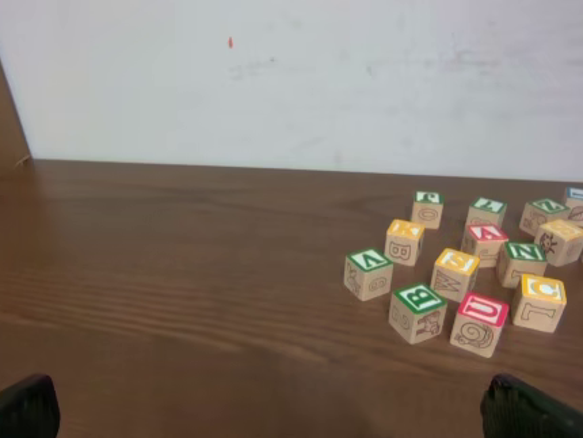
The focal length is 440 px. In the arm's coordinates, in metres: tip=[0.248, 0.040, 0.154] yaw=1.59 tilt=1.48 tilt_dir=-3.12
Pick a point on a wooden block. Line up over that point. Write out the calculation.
Wooden block: at (481, 316)
Going straight down, the gripper lands: below the image
Gap right in the image ≈ 0.150 m
Gap up in the image ≈ 0.176 m
Image right, in the arm's axes = (cos(yaw), sin(yaw)) = (cos(1.59), sin(1.59)) = (-0.019, 1.000)
Image up, in the arm's axes = (-sin(yaw), cos(yaw)) = (-1.000, -0.019)
Move = gap right × image right + gap up × image up = 0.150 × (-0.019, 1.000) + 0.176 × (-1.000, -0.019) = (-0.179, 0.147) m
Goal = tip + move = (0.248, 0.040) + (-0.179, 0.147) = (0.069, 0.187) m
Length of the move = √((-0.179)² + 0.147²) = 0.232 m
Lined up before moving (within 0.02 m)? 0.232 ≥ 0.02, so no
